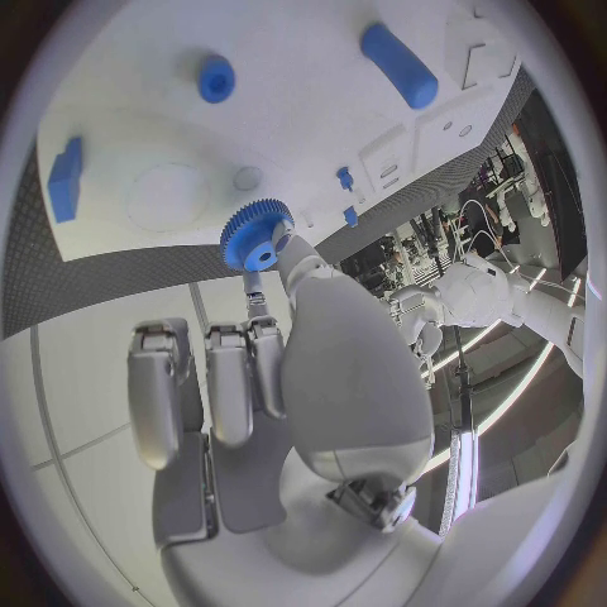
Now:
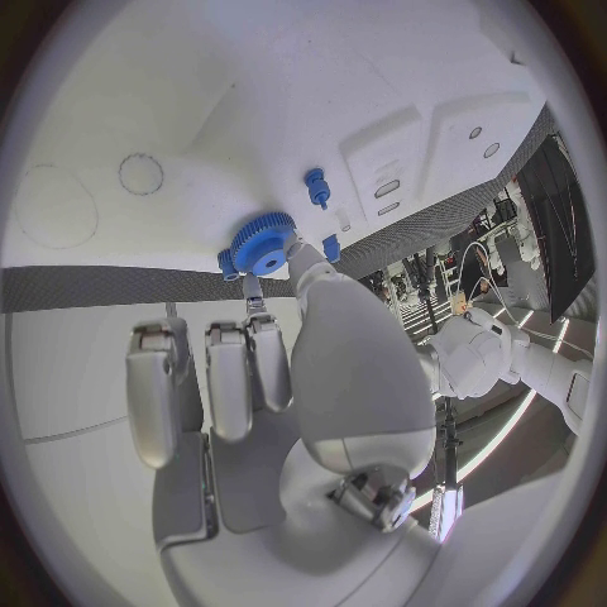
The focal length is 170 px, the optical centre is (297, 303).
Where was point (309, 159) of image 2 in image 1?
[339, 163]
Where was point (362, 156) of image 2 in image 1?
[372, 157]
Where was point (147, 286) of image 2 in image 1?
[211, 263]
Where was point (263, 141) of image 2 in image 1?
[318, 157]
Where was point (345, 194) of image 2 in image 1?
[361, 178]
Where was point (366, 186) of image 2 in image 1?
[374, 172]
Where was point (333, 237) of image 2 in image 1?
[351, 208]
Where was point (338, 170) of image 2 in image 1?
[357, 165]
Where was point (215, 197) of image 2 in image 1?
[284, 190]
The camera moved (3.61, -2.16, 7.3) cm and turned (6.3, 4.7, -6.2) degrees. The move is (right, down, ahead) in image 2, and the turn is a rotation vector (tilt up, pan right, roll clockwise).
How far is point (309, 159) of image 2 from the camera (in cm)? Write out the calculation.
Same point in image 1: (339, 163)
Lens distortion: too large to triangulate
Depth ≈ 9.2 cm
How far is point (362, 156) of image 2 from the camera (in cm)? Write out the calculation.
Same point in image 1: (372, 157)
Lens distortion: too large to triangulate
Depth ≈ 8.8 cm
